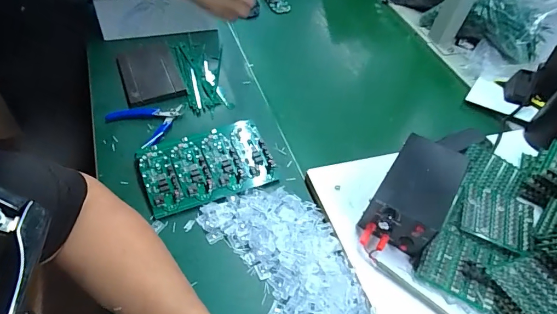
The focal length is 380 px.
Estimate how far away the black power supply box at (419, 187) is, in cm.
48.6
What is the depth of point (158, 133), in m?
0.597
